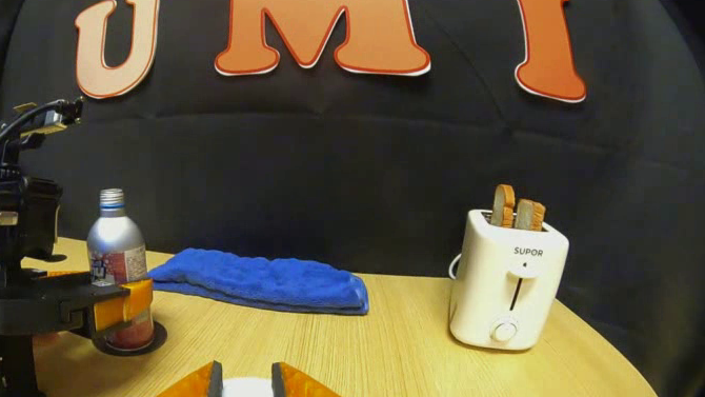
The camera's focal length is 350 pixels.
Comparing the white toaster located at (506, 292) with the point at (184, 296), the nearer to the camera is the white toaster located at (506, 292).
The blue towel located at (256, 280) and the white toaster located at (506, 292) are 35.9 cm apart.
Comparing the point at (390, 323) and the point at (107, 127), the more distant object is the point at (107, 127).
